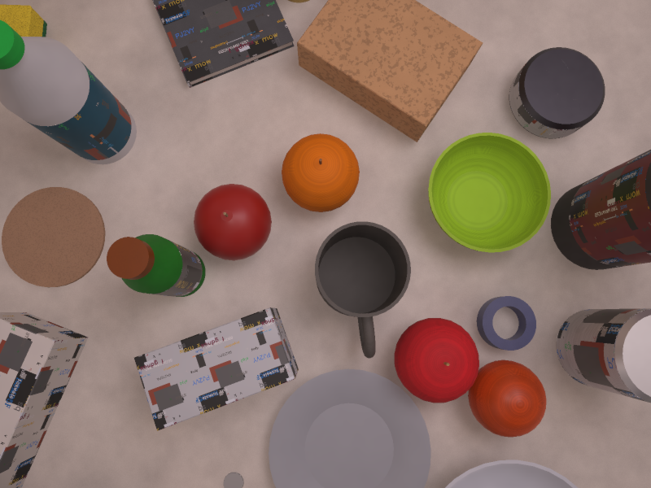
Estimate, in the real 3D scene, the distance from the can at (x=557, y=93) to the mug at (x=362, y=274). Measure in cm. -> 25.9 cm.
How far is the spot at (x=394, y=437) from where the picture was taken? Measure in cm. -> 49.5 cm.
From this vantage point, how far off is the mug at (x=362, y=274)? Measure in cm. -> 51.6 cm.
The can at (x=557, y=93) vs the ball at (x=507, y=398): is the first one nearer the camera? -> No.
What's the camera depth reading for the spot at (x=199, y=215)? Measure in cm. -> 46.8 cm.
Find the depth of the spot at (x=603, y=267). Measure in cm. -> 49.8 cm.
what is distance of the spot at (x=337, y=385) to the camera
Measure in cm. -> 49.4 cm.
